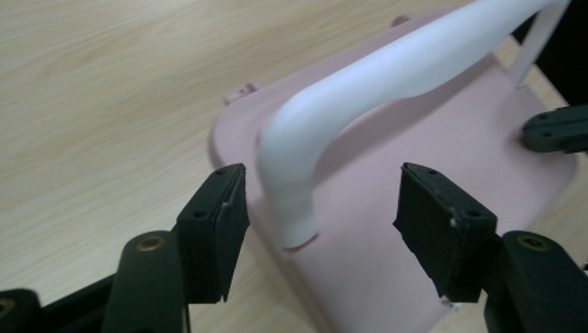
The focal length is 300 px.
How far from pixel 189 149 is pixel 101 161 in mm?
76

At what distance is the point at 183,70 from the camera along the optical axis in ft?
1.031

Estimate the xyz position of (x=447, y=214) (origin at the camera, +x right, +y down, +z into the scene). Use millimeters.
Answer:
(38, 12, 75)

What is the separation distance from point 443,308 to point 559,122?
0.136 meters

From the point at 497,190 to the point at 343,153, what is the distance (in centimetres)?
9.9

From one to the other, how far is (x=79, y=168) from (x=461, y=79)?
1.024 ft

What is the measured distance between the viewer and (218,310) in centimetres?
26.0

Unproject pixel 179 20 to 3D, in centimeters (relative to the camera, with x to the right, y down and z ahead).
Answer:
(-12.6, -16.1, 32.9)

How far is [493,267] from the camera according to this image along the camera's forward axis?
0.070 meters

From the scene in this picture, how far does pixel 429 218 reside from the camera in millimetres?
83

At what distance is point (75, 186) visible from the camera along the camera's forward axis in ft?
0.852

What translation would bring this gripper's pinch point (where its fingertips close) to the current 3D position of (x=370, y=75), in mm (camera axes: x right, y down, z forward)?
(18, -40, -6)

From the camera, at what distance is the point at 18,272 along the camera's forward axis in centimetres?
23.4

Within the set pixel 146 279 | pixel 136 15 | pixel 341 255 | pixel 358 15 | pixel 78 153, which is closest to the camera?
pixel 146 279

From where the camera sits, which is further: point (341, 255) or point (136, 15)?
point (136, 15)

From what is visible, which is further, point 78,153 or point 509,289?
point 78,153

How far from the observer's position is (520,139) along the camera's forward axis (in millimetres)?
192

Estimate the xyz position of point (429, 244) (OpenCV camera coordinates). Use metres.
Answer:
(0.038, 0.022, 0.084)

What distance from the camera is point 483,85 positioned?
0.198 metres

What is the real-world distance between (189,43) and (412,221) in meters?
0.314

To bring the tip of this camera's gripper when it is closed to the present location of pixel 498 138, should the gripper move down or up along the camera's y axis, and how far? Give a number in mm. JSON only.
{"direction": "up", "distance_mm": 26}

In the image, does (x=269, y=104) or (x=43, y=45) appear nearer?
(x=269, y=104)

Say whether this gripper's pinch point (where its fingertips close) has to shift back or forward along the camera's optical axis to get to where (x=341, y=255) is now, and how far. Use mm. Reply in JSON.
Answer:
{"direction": "forward", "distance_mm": 30}

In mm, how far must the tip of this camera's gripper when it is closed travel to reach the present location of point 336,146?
50

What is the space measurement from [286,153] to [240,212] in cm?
2.6

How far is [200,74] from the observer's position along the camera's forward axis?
12.50 inches

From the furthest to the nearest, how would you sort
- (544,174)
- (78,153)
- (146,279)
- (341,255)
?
1. (78,153)
2. (544,174)
3. (341,255)
4. (146,279)
